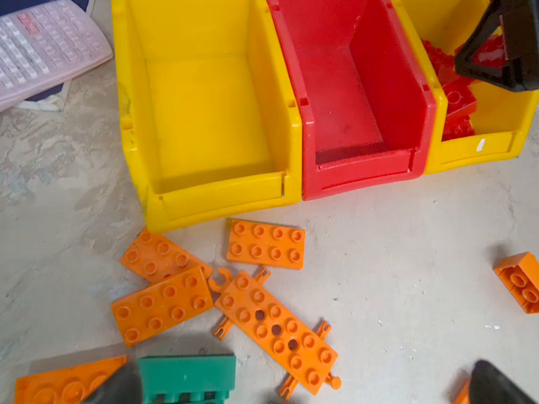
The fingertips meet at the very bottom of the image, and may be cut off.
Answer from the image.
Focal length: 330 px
Question: Can you tell me the distance from the gripper's fingers to the short orange lego seen at (261, 243)? Roughly is fine.
Answer: ~19 cm

Question: Say whether the arm needs to shift left or right to align with the red container seen at (361, 88).
Answer: right

Question: Which way, and how far, should the hand shift sideways to be centered on the orange plate seen at (149, 311)? Roughly is fine.
Answer: left by 11 cm

Question: Camera-to-orange plate seen at (149, 311) range? Roughly is fine.
Answer: ~24 cm

